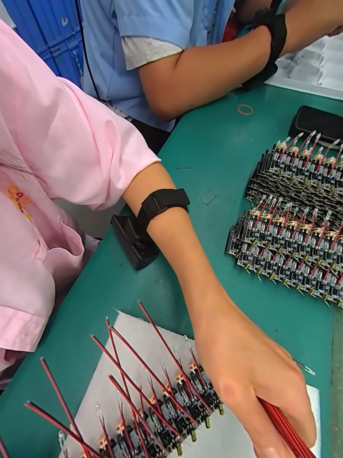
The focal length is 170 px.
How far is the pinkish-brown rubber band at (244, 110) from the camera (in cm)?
35.9
